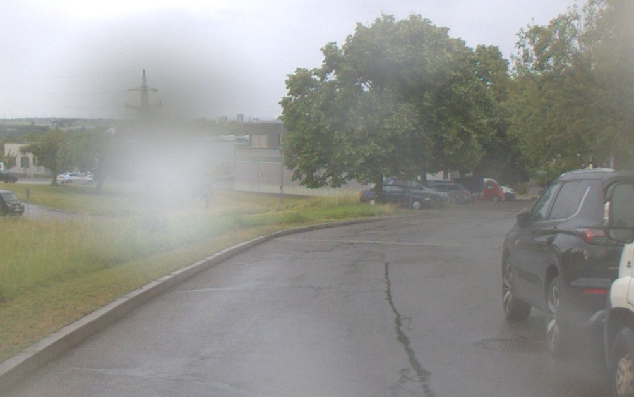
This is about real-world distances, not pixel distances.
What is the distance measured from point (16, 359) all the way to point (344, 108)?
133 feet

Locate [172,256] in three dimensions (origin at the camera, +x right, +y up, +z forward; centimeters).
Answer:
(-269, -103, 1894)

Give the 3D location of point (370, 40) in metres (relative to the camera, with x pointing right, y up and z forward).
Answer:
(2.46, 6.86, 46.57)

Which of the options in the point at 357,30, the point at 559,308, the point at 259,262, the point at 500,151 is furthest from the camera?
the point at 500,151

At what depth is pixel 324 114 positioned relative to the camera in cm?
4760

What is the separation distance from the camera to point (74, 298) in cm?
1216

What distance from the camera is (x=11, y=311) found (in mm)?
10739

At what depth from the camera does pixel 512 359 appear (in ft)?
31.0

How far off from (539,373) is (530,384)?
50cm

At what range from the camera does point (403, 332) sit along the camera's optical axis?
433 inches

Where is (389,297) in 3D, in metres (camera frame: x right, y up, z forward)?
(1.00, -1.32, 14.31)

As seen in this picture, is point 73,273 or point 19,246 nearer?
point 73,273

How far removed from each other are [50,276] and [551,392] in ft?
25.3

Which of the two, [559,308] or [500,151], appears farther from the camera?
[500,151]

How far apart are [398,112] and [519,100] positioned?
23915 millimetres

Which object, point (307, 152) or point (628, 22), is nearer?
point (628, 22)

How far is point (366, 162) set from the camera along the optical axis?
4614cm

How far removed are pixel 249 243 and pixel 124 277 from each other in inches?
341

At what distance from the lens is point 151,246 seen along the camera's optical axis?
19.4m

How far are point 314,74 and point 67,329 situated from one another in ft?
127

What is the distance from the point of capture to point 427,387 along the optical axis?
26.8ft

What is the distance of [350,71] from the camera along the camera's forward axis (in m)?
47.0

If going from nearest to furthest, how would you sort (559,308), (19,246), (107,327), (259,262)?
1. (559,308)
2. (107,327)
3. (19,246)
4. (259,262)
